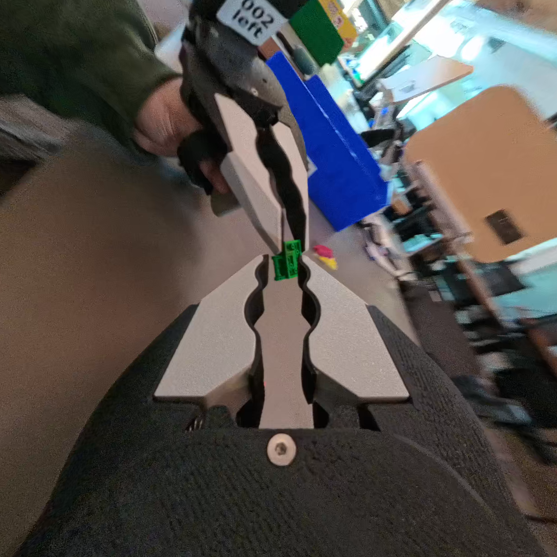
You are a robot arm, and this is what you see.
[request] How much distance separates the camera from the blue bin at (333, 164)?
a. 23.8 centimeters
b. 40.1 centimeters
[reply] b
[request] What's the camera depth reading for the point at (187, 318)?
a. 9.0 centimeters
b. 15.3 centimeters
c. 5.3 centimeters
d. 26.0 centimeters
[reply] a
[request] From this vantage point, how far off is the point at (373, 262)?
a. 29.0 centimeters
b. 53.9 centimeters
[reply] b
[request] Can you tell how much farther the camera is from the point at (462, 87) than from the point at (193, 294)?
a. 1365.1 centimeters
b. 454.6 centimeters
c. 787.7 centimeters
[reply] b
[request] Depth of the point at (186, 486) from the viewer?
a. 4.6 centimeters
b. 11.3 centimeters
c. 7.2 centimeters
[reply] a
[request] Which has the lower depth value, the point at (523, 37) or the point at (545, 352)?
a. the point at (523, 37)
b. the point at (545, 352)
[reply] b
[request] how far is the point at (187, 318) from the blue bin at (333, 164) in real life
a. 25.4 centimeters
b. 39.0 centimeters
[reply] b
